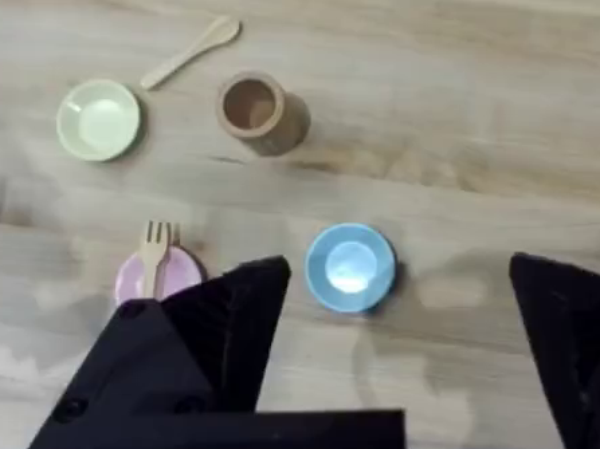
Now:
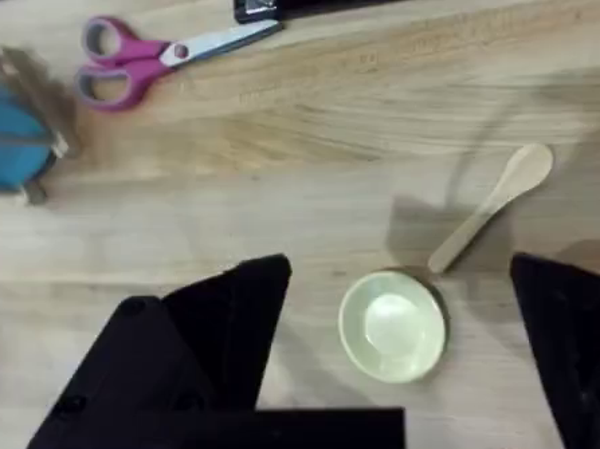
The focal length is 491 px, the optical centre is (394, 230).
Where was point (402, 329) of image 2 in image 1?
[108, 125]
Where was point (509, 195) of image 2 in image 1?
[206, 46]
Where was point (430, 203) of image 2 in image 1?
[154, 42]
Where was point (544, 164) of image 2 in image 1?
[232, 29]
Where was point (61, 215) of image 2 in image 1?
out of view
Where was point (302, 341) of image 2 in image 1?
[25, 131]
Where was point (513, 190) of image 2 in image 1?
[208, 42]
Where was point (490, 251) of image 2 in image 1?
[187, 81]
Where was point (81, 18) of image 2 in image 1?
out of view
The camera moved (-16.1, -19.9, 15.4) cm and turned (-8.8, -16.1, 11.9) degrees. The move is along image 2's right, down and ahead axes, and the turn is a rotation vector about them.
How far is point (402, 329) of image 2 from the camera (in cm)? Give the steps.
Match in image 1: (108, 125)
Lens distortion: small
Without the rotation = (108, 125) rotated by (8.8, 16.1, -11.9) degrees = (243, 104)
Shift in y = 104 - 329 = -225 px
Pixels from centre = 104 - 230 = -126 px
Depth = (focal length * move down - pixels from centre * move ahead) / shift = (491 * (-19.9) - (-126) * 15.4) / (-225) = (-9770.9 - (-1940.4)) / (-225) = -7830.5 / (-225) = 34.8 cm
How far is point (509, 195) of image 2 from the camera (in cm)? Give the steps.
Match in image 1: (206, 46)
Lens distortion: small
Without the rotation = (206, 46) rotated by (8.8, 16.1, -11.9) degrees = (304, 2)
Shift in x = 304 - 509 = -205 px
Pixels from centre = 304 - 394 = -90 px
Depth = (focal length * move right - pixels from centre * move ahead) / shift = (491 * (-16.1) - (-90) * 15.4) / (-205) = (-7905.1 - (-1386)) / (-205) = -6519.1 / (-205) = 31.8 cm
